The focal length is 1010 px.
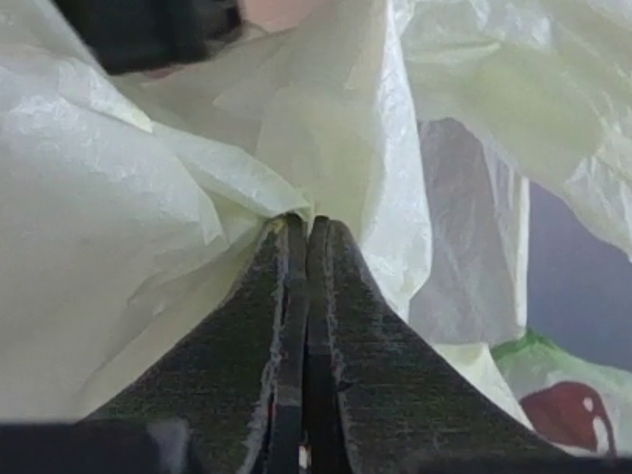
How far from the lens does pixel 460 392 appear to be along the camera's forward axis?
0.089 m

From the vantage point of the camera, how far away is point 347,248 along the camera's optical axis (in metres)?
0.134

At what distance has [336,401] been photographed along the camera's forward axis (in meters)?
0.086

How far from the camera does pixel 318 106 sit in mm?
165

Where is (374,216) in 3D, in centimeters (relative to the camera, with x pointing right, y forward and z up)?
(0.9, 15.8, 0.4)

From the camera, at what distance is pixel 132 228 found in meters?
0.153

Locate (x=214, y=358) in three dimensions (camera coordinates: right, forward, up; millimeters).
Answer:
(-9, 95, -11)

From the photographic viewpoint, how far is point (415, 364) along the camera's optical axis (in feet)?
0.312

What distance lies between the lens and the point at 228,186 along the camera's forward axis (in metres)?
0.153

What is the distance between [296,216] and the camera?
151mm

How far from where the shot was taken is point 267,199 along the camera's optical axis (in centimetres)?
15.4
